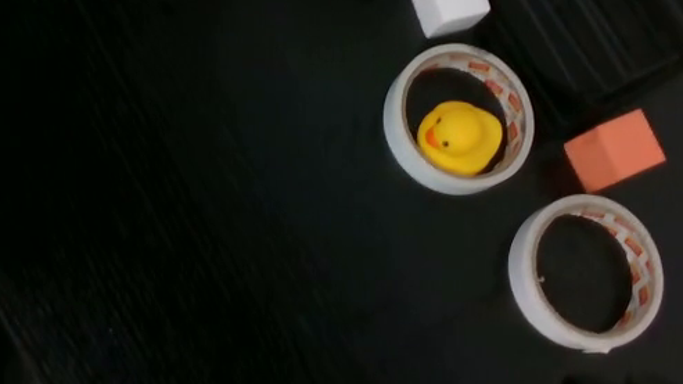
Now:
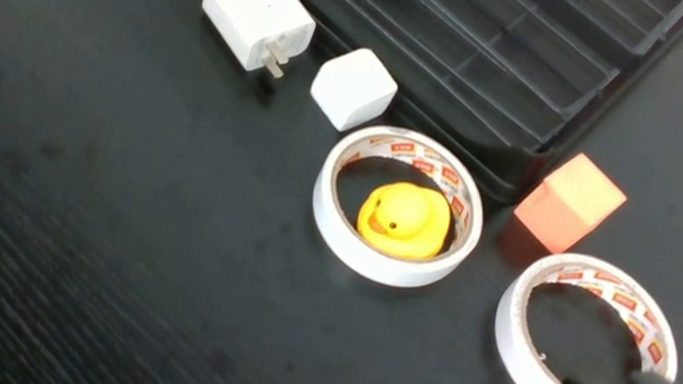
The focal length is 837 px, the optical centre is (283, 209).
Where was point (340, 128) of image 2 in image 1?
[428, 35]
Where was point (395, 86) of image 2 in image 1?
[488, 7]
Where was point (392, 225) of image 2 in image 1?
[445, 143]
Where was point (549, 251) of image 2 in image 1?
[582, 188]
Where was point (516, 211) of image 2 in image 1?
[565, 145]
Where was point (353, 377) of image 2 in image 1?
[379, 260]
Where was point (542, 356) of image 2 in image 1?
[541, 279]
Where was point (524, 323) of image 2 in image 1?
[535, 249]
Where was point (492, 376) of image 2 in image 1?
[496, 285]
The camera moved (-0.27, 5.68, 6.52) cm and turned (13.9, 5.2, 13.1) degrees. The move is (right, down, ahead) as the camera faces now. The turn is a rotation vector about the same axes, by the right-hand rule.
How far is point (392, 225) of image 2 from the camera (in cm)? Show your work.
Same point in image 1: (445, 143)
Lens distortion: small
Corrected for the turn = (445, 143) rotated by (-13.9, -5.2, -13.1) degrees = (373, 319)
Parallax in y = 319 - 225 = 94 px
Pixels from centre = 319 - 209 = 110 px
Depth = (focal length * move down - pixels from centre * move ahead) / parallax = (837 * 5.68 - 110 * 6.52) / 94 = (4754.16 - 717.2) / 94 = 4036.96 / 94 = 42.9 cm
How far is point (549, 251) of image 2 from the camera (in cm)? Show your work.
Same point in image 1: (582, 188)
Lens distortion: small
Corrected for the turn = (582, 188) rotated by (-13.9, -5.2, -13.1) degrees = (513, 331)
Parallax in y = 331 - 251 = 80 px
Pixels from centre = 331 - 209 = 122 px
Depth = (focal length * move down - pixels from centre * move ahead) / parallax = (837 * 5.68 - 122 * 6.52) / 80 = (4754.16 - 795.44) / 80 = 3958.72 / 80 = 49.5 cm
